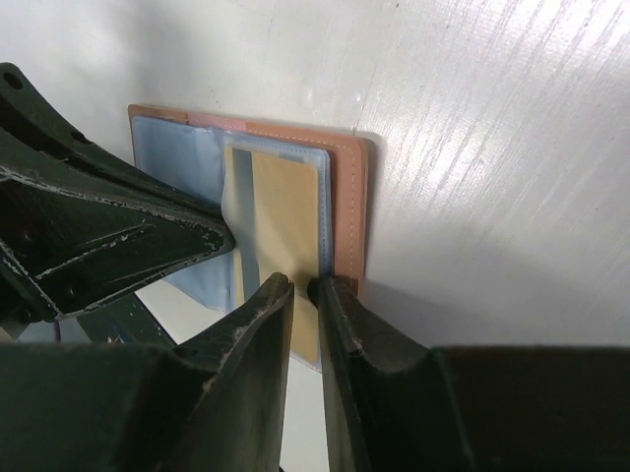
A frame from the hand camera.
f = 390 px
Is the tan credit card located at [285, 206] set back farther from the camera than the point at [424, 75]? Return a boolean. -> true
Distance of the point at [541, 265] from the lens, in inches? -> 4.0 in
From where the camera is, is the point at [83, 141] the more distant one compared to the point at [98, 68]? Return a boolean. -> false
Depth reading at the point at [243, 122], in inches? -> 6.2 in
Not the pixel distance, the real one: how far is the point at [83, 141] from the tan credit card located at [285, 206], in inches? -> 3.9 in
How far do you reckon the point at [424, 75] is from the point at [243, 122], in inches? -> 3.1 in
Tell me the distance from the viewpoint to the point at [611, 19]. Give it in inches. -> 3.2 in
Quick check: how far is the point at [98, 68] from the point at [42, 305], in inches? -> 6.0 in
